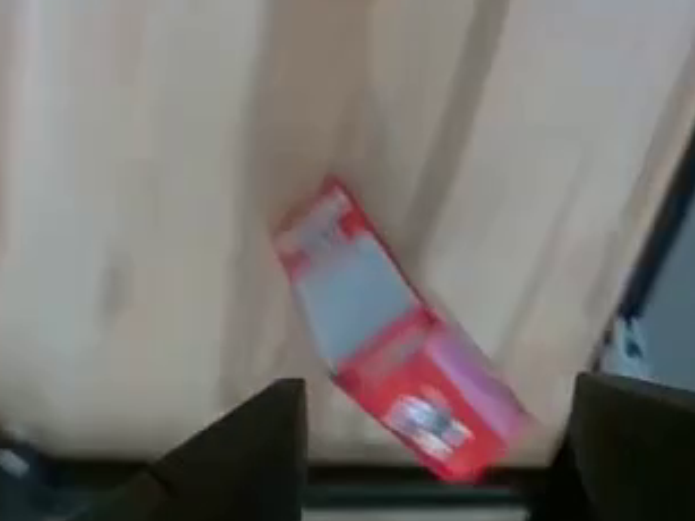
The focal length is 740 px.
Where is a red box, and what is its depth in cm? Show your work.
Location: (413, 370)
Edges: (336, 382), (429, 306)
Apparent size = √((429 − 336)² + (382 − 306)²) = 120 px
Physical size ≈ 4.0 cm
Depth = focal length × physical size ÷ apparent size = 740 × 4.0 ÷ 120 = 24.7 cm
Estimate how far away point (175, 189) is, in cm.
31.6
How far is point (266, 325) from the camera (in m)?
0.361
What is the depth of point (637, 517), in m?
0.084
